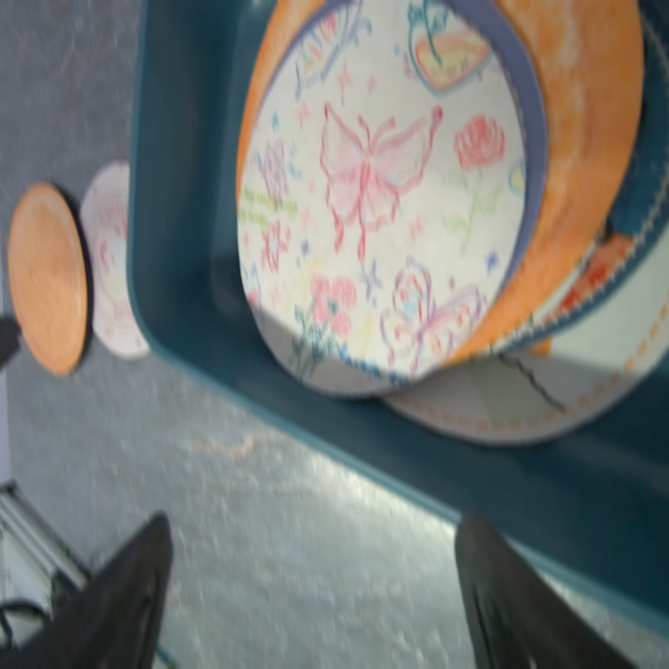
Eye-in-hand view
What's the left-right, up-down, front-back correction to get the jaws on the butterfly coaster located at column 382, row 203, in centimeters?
3.5 cm to the right, then 5.6 cm up, then 13.1 cm forward

